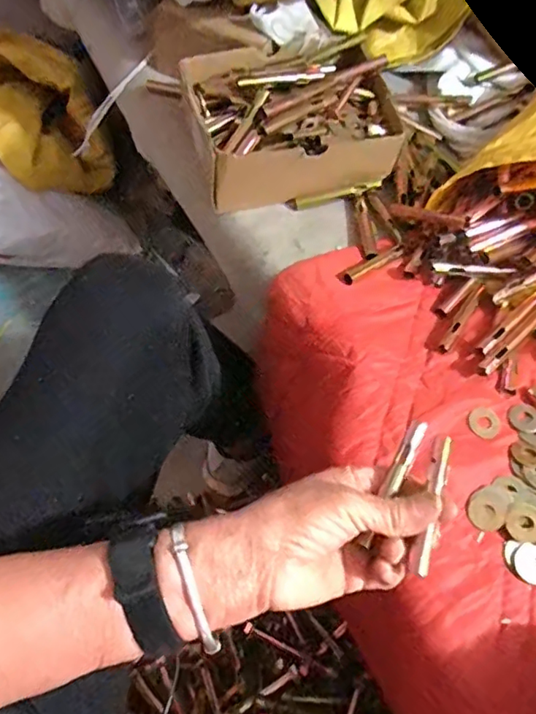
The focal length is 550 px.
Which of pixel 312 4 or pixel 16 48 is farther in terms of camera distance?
pixel 16 48

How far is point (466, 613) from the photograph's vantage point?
0.353 metres

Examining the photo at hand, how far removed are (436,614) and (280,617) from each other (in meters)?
0.277

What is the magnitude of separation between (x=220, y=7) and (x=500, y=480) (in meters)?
0.545

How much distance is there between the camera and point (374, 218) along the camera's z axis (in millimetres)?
527

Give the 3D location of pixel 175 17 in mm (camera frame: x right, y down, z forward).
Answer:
(-98, -360, 585)

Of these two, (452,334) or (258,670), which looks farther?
(258,670)

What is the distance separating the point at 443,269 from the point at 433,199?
79 mm

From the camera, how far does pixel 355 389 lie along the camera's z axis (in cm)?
42.1

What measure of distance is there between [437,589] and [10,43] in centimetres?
103.5

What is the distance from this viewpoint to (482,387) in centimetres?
43.3

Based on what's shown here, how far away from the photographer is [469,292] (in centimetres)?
47.6

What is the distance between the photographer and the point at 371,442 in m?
0.407

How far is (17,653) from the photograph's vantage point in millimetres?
269

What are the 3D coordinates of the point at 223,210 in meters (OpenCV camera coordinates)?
(-0.043, -0.139, 0.524)

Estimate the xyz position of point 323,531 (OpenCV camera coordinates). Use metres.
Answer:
(0.030, 0.095, 0.299)

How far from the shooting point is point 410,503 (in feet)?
1.020

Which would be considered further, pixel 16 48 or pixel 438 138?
pixel 16 48

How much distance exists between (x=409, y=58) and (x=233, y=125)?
0.845 ft

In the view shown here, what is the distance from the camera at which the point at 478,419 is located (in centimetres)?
42.2

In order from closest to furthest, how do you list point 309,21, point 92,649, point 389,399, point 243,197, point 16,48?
1. point 92,649
2. point 389,399
3. point 243,197
4. point 309,21
5. point 16,48

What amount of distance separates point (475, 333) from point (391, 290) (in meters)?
0.078

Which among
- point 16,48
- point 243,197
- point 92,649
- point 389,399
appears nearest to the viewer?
point 92,649
